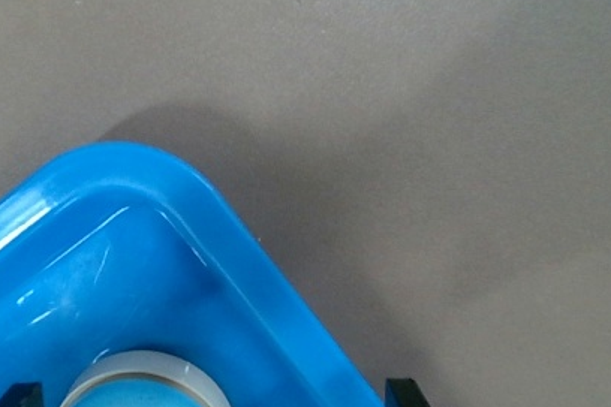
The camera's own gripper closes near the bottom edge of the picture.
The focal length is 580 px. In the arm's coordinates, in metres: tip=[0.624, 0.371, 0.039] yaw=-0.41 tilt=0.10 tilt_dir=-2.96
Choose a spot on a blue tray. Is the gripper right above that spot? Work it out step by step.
Blue tray: at (114, 253)
Going straight down, the gripper lands at: (229, 331)
Error right in the image ≈ -0.039 m
Error up in the image ≈ 0.029 m
Image right, in the arm's axes = (cos(yaw), sin(yaw)) = (cos(-0.41), sin(-0.41)) = (0.917, -0.399)
Image up, in the arm's axes = (-sin(yaw), cos(yaw)) = (0.399, 0.917)
Move = error right × image right + error up × image up = -0.039 × (0.917, -0.399) + 0.029 × (0.399, 0.917) = (-0.024, 0.042) m
New position = tip + move = (0.624, 0.371) + (-0.024, 0.042) = (0.600, 0.413) m
Length of the move = √((-0.024)² + 0.042²) = 0.048 m
Lined up (within 0.02 m)? 0.048 ≥ 0.02, so no
